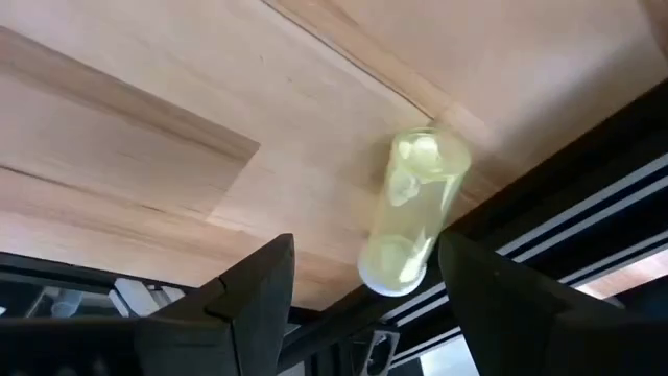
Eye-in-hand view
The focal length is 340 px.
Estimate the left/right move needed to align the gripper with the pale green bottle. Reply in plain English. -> Roughly 1.3 centimeters to the right for the pale green bottle.
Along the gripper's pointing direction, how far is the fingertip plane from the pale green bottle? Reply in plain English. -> About 0.8 centimeters along the axis.
